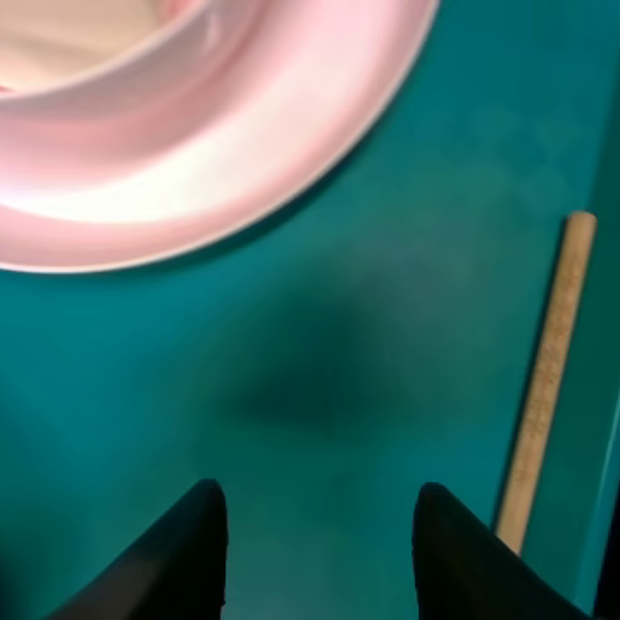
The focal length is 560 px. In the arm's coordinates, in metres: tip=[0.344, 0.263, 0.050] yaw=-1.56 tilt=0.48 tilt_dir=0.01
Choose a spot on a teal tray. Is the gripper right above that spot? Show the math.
Teal tray: pixel (293, 364)
Spot straight below the gripper: (316, 450)
Error right in the image ≈ -0.007 m
Error up in the image ≈ 0.022 m
Image right, in the arm's axes = (cos(yaw), sin(yaw)) = (cos(-1.56), sin(-1.56)) = (0.011, -1.000)
Image up, in the arm's axes = (-sin(yaw), cos(yaw)) = (1.000, 0.011)
Move = error right · image right + error up · image up = -0.007 · (0.011, -1.000) + 0.022 · (1.000, 0.011) = (0.022, 0.007) m
Target = tip + move = (0.344, 0.263) + (0.022, 0.007) = (0.366, 0.270) m
Distance to move = √(0.022² + 0.007²) = 0.023 m
Lined up (within 0.02 m)? 0.023 ≥ 0.02, so no
